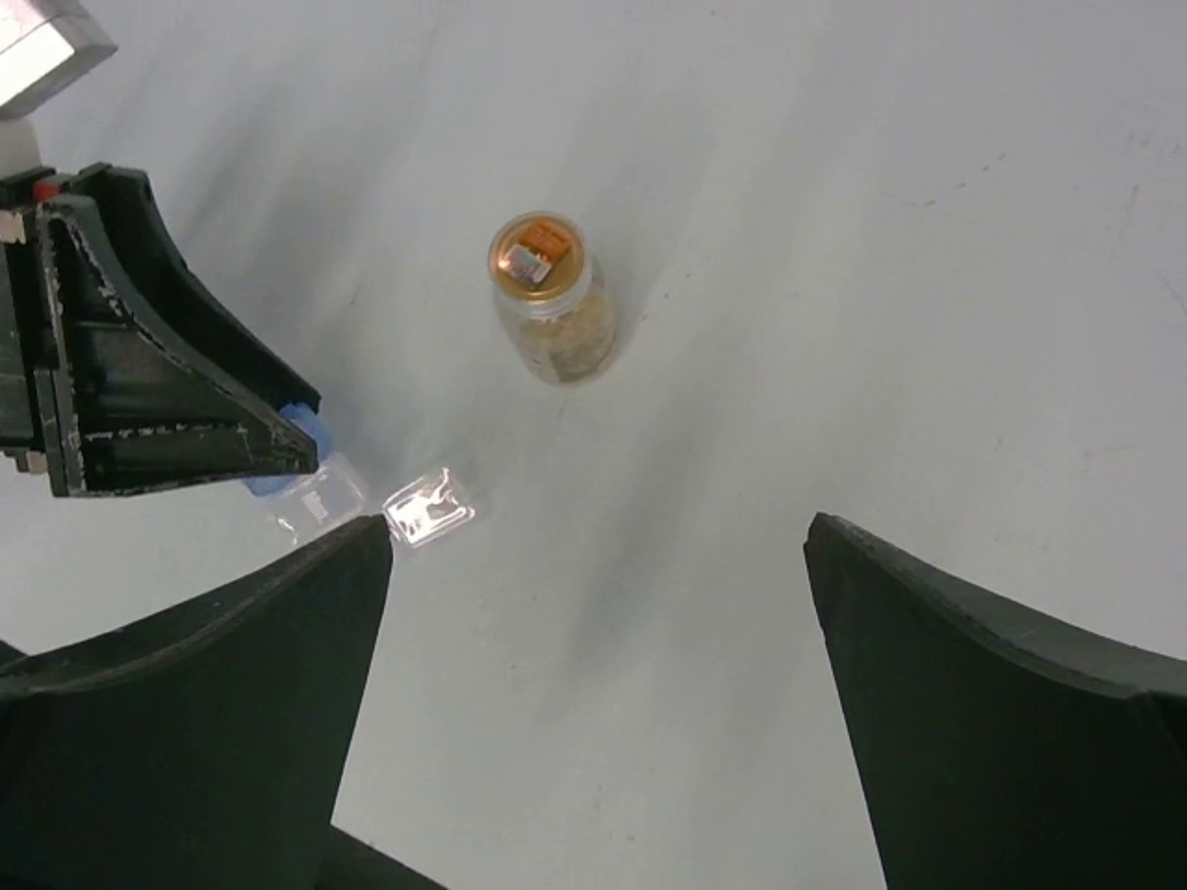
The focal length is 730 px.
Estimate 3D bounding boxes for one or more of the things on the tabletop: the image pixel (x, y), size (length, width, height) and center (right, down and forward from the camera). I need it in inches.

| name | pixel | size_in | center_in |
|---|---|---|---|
| glass jar | [555, 306] | [1.8, 1.7, 3.7] | [-0.5, -2.2, 12.6] |

